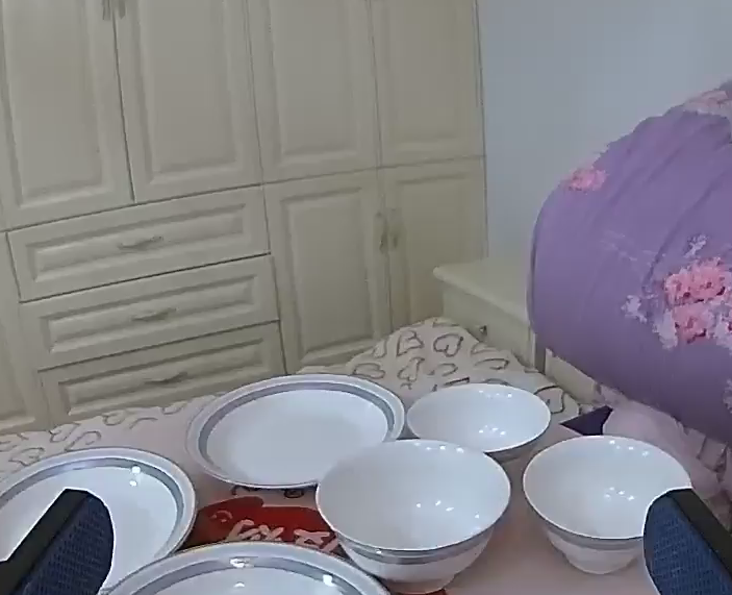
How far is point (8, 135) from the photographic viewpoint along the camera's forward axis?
5.095 ft

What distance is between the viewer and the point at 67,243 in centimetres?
170.3

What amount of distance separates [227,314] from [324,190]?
487 mm

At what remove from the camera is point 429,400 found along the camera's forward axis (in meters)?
0.53

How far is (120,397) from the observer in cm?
187.4

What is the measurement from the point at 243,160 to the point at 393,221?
21.20 inches

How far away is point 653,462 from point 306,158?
5.433 feet

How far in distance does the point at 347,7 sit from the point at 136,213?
89.1 cm

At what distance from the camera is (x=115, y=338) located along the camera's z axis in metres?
1.83

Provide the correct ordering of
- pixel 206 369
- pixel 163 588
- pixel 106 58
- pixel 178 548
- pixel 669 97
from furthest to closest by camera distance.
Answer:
1. pixel 206 369
2. pixel 106 58
3. pixel 669 97
4. pixel 178 548
5. pixel 163 588

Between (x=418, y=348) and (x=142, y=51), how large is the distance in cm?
113.1

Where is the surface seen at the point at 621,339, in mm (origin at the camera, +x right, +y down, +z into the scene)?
(280, 45, 664)

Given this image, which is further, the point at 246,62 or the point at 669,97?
the point at 246,62

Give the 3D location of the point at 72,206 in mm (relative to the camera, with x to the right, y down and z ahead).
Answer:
(-838, -261, 1682)

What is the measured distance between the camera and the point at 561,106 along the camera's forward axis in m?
1.73

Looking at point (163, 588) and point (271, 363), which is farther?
point (271, 363)

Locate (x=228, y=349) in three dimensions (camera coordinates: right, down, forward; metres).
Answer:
(-0.432, 0.162, 1.976)

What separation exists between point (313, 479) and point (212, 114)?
1.50 m

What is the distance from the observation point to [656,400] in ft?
2.09

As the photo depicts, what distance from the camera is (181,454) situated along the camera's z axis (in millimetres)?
572

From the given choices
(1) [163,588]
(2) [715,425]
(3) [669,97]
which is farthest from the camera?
(3) [669,97]

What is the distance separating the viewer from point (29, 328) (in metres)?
1.71

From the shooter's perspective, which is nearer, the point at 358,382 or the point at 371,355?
the point at 358,382
